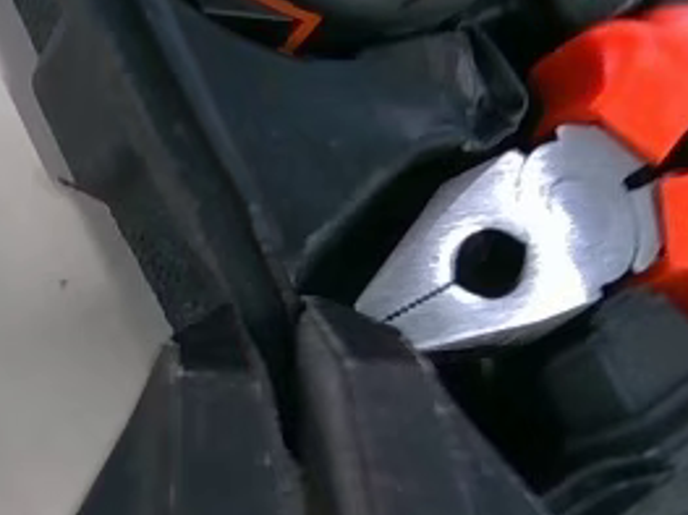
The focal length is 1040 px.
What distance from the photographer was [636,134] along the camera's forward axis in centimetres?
13.0

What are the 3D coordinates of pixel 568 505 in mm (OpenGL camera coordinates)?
(24, -27, -115)

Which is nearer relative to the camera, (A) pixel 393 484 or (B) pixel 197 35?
(A) pixel 393 484

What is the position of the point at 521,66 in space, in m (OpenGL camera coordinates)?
(0.022, 0.024, -0.137)

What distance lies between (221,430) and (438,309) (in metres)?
0.047

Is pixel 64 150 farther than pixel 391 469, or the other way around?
pixel 64 150

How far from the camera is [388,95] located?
12.3 centimetres

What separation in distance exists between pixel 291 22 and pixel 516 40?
3.5 centimetres

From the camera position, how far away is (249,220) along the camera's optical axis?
3.97 inches

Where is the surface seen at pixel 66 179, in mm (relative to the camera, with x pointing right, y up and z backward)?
(-35, 10, -127)

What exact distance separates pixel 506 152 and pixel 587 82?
1.4 centimetres

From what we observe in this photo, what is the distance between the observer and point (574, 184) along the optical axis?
12.6 cm

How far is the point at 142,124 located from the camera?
101mm

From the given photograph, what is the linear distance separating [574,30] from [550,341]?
0.041 m

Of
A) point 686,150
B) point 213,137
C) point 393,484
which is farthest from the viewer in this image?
point 686,150

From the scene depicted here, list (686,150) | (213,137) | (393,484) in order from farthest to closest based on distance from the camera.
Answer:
(686,150)
(213,137)
(393,484)

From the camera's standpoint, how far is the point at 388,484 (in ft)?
0.234

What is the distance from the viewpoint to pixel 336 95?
0.388ft

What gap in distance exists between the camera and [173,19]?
0.338 ft

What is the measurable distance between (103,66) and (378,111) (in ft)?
0.111

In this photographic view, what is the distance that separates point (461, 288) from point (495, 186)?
1.3 centimetres

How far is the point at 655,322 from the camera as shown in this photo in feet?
0.418
